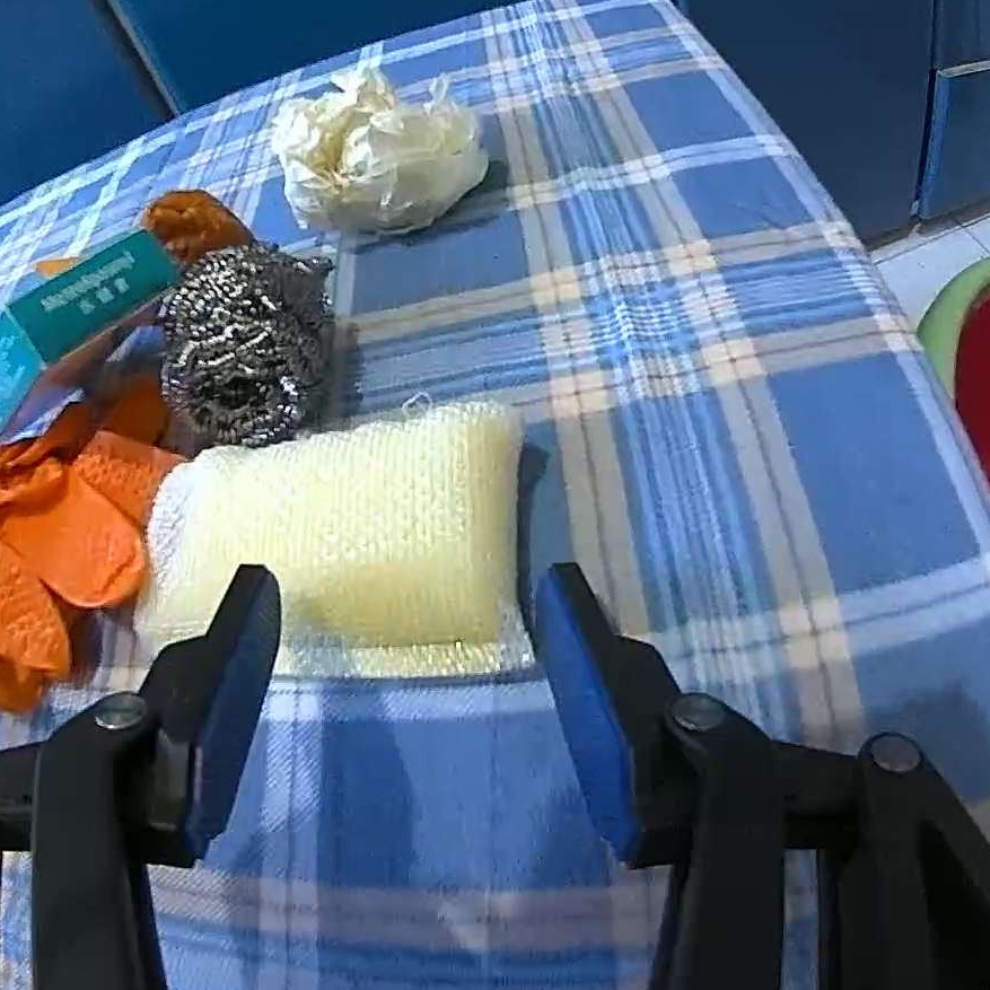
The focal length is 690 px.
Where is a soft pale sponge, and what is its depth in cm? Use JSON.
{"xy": [379, 526], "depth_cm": 13.3}
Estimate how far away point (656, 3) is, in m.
0.282
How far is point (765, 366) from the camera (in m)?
0.147
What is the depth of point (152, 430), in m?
0.189
